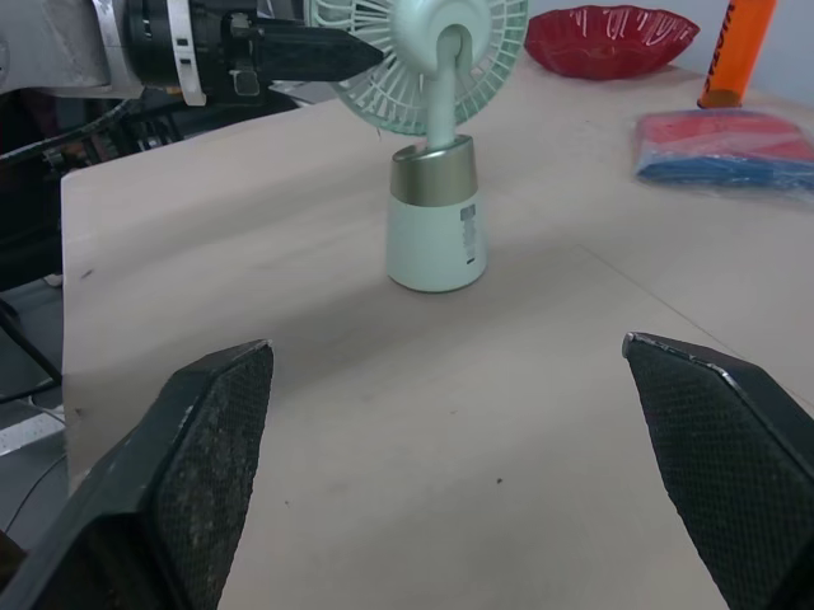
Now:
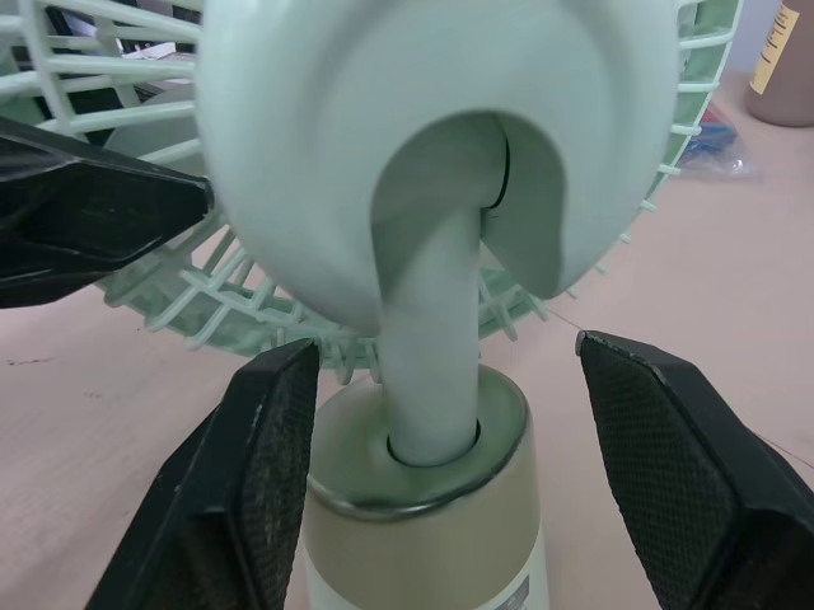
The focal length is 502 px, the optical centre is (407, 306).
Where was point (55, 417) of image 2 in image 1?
[278, 294]
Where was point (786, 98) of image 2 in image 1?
out of view
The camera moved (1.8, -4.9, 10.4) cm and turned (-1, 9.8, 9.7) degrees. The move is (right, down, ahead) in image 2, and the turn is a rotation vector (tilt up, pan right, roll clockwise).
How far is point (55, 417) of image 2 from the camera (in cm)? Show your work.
In image 1: (278, 294)
Lens distortion: small
With the camera's turn undone = (278, 294) rotated by (1, -9.8, -9.7) degrees = (181, 315)
Shift in x = 181 − 55 = 126 px
Pixels from centre = 181 − 407 = -226 px
Depth = (focal length × move right − pixels from centre × move ahead) / shift = (502 × 1.8 − (-226) × 10.4) / 126 = (903.6 − (-2350.4)) / 126 = 3254 / 126 = 25.8 cm
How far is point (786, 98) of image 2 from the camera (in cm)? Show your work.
In image 1: out of view, so can't triangulate
Estimated depth ≈ 37.1 cm
